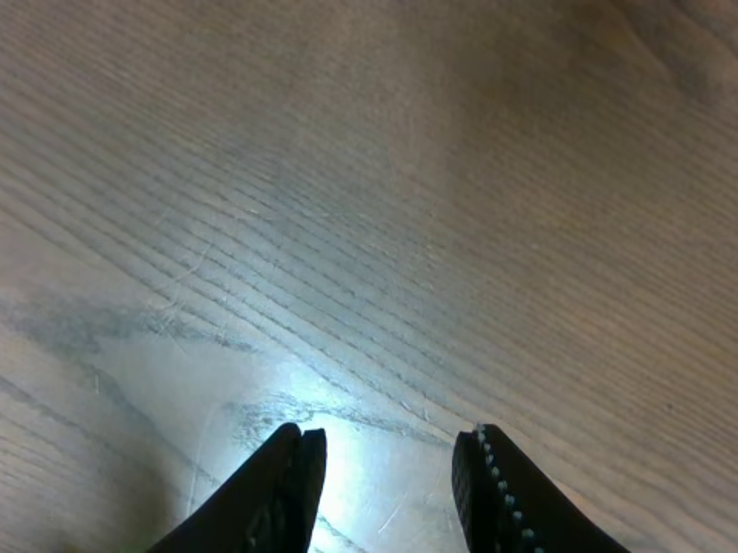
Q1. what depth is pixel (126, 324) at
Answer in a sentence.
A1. Along the camera's viewing axis, pixel (126, 324) is 226 millimeters out.

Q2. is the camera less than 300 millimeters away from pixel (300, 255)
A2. Yes.

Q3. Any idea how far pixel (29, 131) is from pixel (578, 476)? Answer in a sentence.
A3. Going straight from pixel (29, 131) to pixel (578, 476) covers 286 millimeters.

